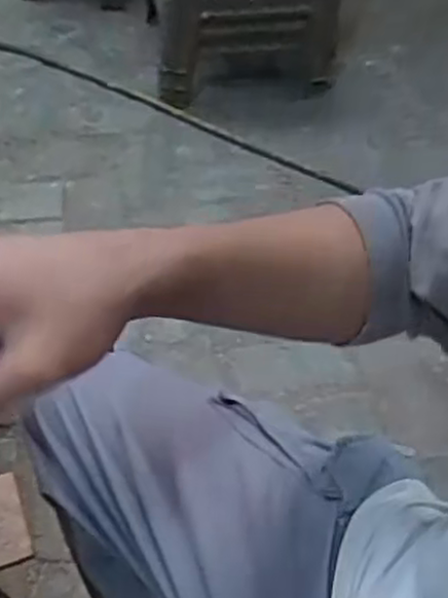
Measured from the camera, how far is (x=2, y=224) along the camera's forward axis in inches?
53.63

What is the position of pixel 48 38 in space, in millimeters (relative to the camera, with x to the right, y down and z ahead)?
(-412, -603, 1753)

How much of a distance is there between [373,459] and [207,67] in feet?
3.989

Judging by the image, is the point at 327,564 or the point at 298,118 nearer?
the point at 327,564

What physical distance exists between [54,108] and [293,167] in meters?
0.518

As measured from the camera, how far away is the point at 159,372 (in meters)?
0.627

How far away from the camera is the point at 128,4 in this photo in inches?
72.89

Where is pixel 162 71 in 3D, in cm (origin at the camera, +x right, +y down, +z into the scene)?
(-13.4, -47.8, 160.9)

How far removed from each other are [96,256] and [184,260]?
4.1 centimetres

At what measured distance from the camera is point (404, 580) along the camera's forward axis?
0.462 meters

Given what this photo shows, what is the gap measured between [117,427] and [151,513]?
72mm

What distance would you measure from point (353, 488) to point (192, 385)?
15.6 cm

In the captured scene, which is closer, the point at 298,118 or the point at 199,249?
the point at 199,249

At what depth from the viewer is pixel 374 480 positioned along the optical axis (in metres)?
0.553

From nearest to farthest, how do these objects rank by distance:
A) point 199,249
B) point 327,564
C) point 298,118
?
point 199,249 → point 327,564 → point 298,118

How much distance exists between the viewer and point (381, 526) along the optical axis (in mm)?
524

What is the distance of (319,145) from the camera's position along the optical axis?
1.608m

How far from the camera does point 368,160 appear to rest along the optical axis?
162.4 centimetres

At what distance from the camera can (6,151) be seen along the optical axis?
1.502 meters

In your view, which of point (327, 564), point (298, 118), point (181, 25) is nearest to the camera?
point (327, 564)

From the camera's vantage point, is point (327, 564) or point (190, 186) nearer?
point (327, 564)

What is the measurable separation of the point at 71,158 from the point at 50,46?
39.7cm

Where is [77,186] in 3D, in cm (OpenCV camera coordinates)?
(-28.8, -21.7, 145.1)
